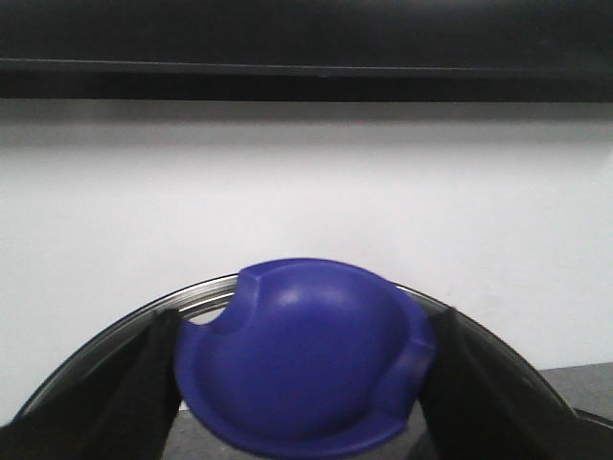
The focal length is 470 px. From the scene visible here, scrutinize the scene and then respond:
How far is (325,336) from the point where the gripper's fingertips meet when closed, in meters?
0.008

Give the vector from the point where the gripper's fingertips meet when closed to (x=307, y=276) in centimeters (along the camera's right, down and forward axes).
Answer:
(0.1, -1.5, 1.4)

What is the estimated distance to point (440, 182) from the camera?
417 mm

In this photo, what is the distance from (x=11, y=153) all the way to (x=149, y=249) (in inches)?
4.74

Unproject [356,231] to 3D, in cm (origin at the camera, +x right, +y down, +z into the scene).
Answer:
(4.4, 1.8, 42.1)

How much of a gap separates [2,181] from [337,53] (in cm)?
26.0

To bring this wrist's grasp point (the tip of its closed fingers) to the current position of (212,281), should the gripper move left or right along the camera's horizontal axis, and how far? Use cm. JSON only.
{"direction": "left", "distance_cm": 3.7}

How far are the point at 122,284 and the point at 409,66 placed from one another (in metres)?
0.285

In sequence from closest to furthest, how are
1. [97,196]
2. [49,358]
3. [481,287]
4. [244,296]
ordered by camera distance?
[244,296] < [97,196] < [49,358] < [481,287]

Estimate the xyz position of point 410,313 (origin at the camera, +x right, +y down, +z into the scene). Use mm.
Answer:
(25, 25, 115)

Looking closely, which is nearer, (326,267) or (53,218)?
(326,267)

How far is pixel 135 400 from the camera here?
7.8cm

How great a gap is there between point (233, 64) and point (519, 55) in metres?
0.196

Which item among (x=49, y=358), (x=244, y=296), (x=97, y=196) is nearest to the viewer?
(x=244, y=296)

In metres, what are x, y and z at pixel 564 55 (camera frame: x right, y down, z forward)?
(0.181, -0.109, 0.335)

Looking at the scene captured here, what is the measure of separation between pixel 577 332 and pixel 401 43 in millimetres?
385

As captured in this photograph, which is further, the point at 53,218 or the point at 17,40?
the point at 53,218

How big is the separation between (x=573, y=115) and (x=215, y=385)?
419 millimetres

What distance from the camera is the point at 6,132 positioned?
33.9cm

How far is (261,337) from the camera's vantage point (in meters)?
0.118

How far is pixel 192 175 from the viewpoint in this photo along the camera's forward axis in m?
0.374

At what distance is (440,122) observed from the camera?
15.59 inches

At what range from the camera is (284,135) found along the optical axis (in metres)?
0.376

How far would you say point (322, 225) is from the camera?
41.3cm

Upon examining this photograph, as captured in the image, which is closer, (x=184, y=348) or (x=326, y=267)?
(x=184, y=348)

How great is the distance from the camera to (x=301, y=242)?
41.6 centimetres

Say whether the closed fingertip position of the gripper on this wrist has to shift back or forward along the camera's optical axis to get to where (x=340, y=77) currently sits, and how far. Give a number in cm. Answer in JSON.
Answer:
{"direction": "forward", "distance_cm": 17.9}
